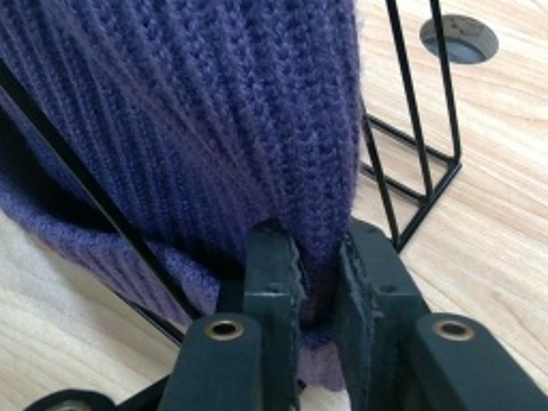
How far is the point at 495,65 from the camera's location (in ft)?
0.945

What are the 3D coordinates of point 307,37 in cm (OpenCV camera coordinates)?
(0.5, -2.7, 7.6)

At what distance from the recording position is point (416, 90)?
276 millimetres

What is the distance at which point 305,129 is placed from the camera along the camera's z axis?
3.29 inches

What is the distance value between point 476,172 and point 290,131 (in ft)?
0.620

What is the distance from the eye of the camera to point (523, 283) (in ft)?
0.682

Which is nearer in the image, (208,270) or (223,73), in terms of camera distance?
(223,73)

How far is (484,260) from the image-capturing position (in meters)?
0.214

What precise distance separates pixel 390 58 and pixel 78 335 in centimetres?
23.4

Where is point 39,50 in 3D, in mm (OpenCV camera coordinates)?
(-49, -32, 97)

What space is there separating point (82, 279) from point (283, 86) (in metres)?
0.165

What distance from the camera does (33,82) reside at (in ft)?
0.367

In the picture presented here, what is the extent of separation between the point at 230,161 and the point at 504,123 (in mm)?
222

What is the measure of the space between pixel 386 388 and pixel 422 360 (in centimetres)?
1.5

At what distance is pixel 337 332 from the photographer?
9.6 centimetres

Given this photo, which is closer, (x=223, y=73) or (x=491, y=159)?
(x=223, y=73)

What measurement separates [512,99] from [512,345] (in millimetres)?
149

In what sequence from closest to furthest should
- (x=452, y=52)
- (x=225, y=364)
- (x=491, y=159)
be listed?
(x=225, y=364) < (x=491, y=159) < (x=452, y=52)

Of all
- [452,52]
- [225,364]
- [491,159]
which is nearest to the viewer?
[225,364]

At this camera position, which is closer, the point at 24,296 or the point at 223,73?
the point at 223,73

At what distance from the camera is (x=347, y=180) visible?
91mm

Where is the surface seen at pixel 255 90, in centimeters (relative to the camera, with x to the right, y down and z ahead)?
(-0.3, -1.9, 8.0)

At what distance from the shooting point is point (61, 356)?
0.189 meters
